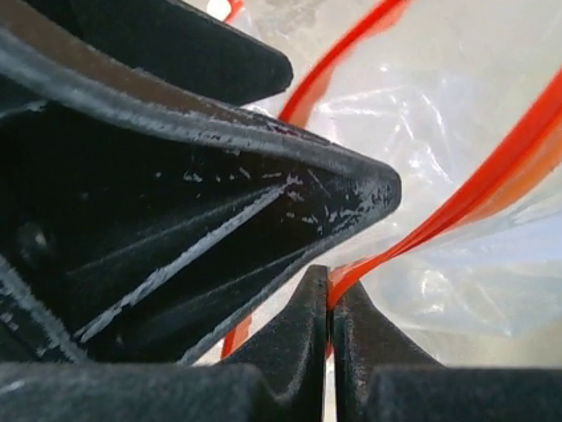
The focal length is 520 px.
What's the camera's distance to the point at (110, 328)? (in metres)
roughly 0.104 metres
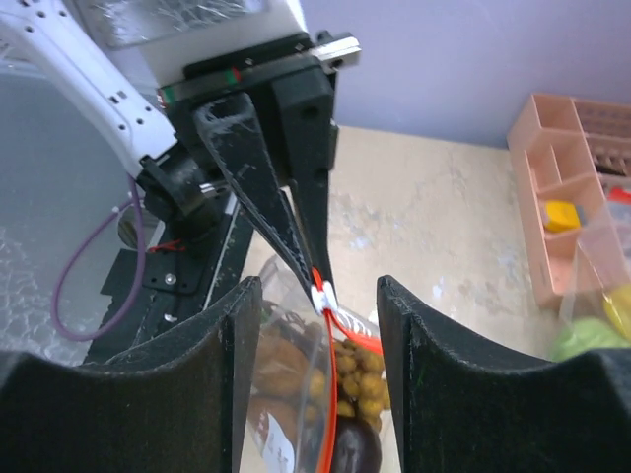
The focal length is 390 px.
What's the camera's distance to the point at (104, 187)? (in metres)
roughly 0.558 metres
